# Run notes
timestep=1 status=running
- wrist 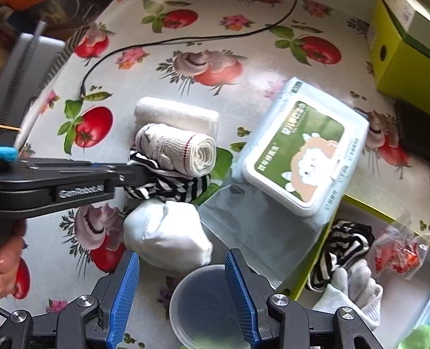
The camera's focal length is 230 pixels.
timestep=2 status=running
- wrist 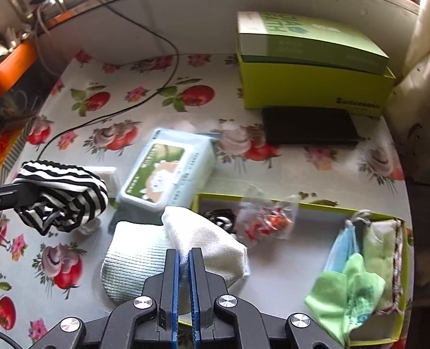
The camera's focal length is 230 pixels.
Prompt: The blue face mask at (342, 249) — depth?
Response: 23.1 centimetres.

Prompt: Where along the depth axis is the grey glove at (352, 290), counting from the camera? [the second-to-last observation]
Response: 14.5 centimetres.

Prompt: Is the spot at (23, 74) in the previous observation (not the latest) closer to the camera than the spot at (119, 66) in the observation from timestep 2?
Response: Yes.

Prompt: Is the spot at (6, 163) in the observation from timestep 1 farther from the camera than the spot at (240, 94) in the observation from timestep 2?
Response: No.

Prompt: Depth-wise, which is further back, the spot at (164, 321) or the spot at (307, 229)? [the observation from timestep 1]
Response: The spot at (164, 321).

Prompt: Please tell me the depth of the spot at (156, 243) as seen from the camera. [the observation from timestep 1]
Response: 17.1 centimetres.

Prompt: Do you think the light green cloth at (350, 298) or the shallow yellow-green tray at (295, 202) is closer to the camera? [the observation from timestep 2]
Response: The light green cloth.

